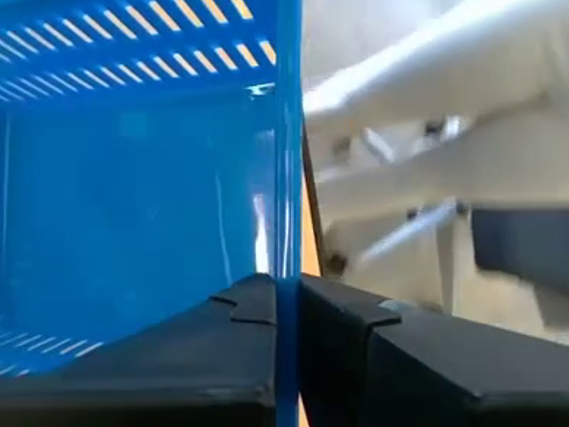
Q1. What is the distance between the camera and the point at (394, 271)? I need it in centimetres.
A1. Somewhere near 148.0 cm.

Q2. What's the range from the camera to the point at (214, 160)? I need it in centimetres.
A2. Somewhere near 17.4 cm.

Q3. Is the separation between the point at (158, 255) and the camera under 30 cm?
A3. yes

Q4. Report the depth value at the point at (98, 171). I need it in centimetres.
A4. It's 18.5 cm away.

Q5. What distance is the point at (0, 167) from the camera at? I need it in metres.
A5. 0.192 m, roughly.

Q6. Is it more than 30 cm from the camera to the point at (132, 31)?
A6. no

